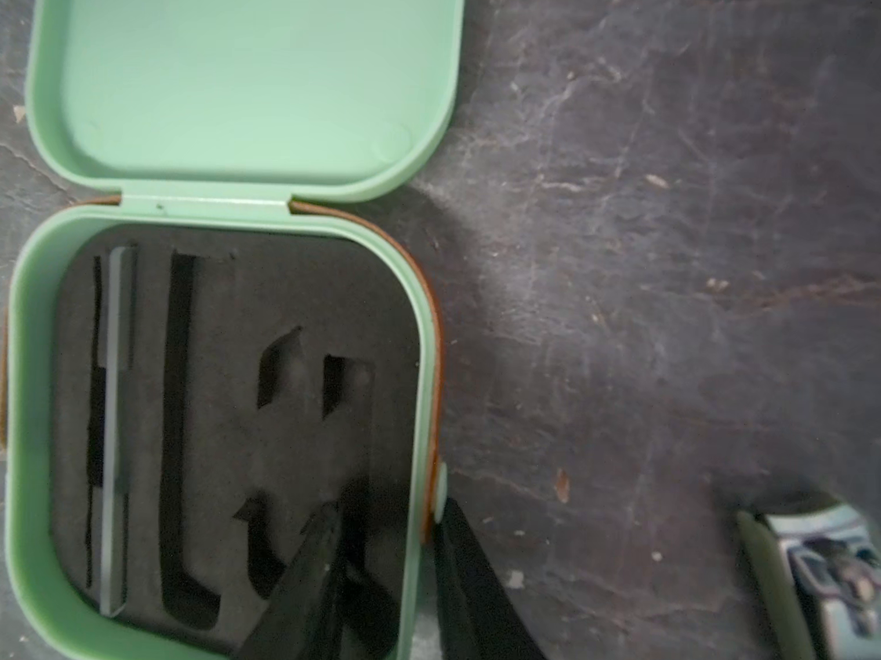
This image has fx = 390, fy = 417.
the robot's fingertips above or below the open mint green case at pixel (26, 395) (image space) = below
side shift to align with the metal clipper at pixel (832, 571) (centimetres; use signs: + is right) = 8
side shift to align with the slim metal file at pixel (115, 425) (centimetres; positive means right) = -7
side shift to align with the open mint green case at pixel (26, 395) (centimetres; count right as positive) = -10
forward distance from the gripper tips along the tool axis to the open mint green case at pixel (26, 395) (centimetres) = 2
